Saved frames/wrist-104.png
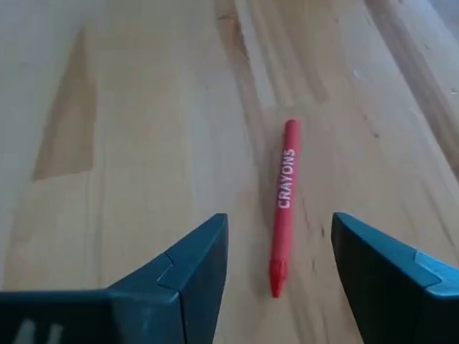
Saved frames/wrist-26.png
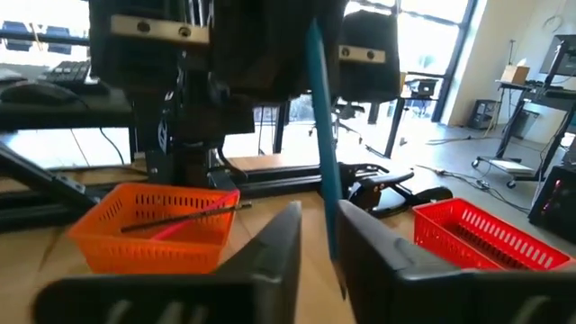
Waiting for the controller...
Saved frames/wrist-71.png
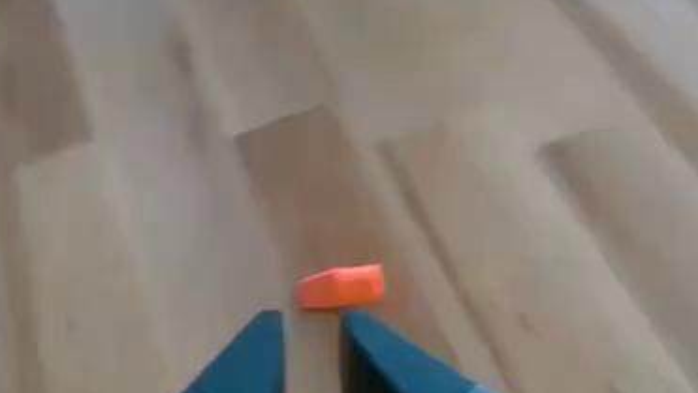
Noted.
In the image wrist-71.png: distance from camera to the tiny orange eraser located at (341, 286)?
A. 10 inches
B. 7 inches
B.
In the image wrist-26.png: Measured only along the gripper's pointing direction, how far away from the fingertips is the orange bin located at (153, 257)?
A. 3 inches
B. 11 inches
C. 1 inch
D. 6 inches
D.
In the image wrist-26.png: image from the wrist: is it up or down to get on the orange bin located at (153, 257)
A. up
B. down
B.
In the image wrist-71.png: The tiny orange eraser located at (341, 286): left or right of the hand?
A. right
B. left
A.
